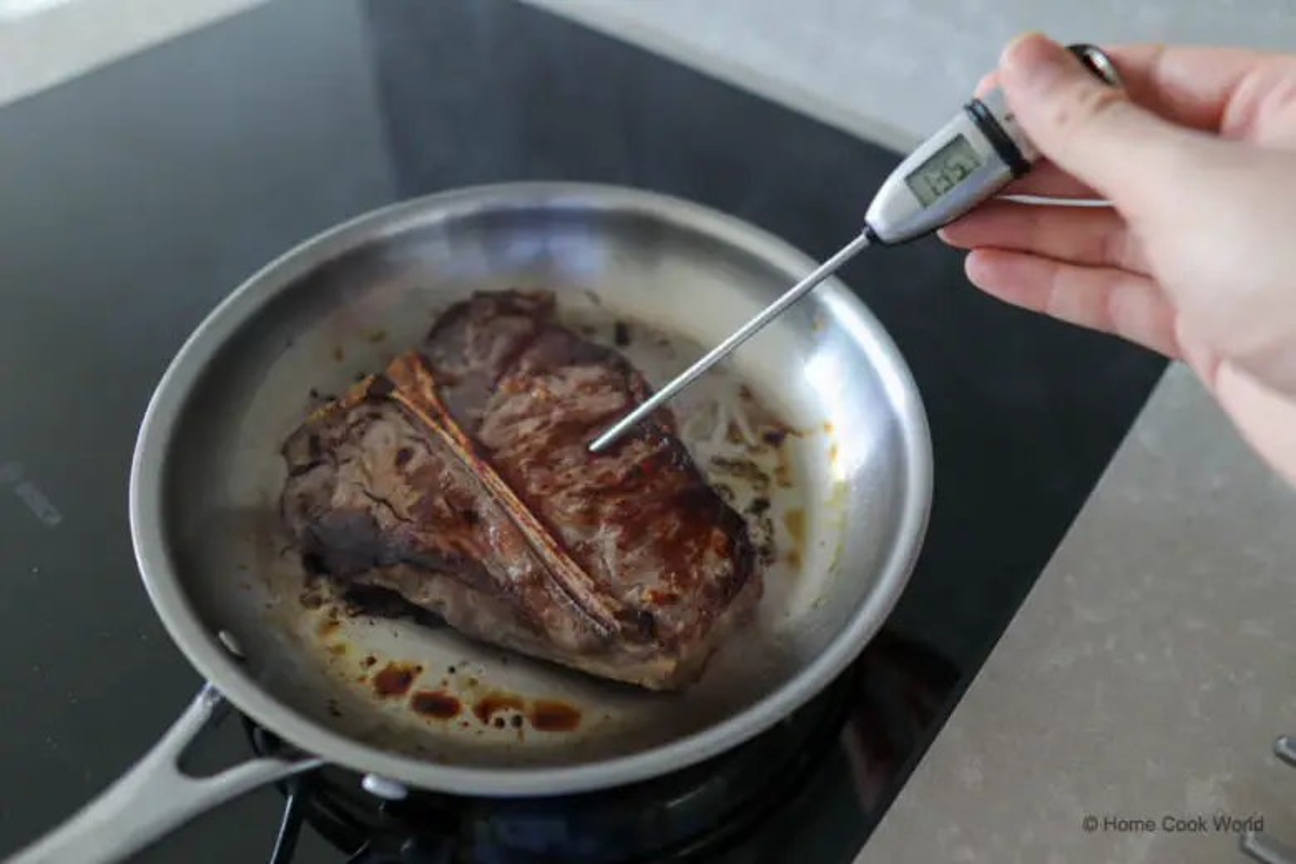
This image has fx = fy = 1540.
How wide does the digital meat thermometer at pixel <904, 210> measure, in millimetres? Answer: It's about 20mm across.
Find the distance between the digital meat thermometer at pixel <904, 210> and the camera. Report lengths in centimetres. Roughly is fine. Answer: The depth is 48cm.
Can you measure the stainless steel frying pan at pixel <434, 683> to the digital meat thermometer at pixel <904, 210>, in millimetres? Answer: It's about 210mm.
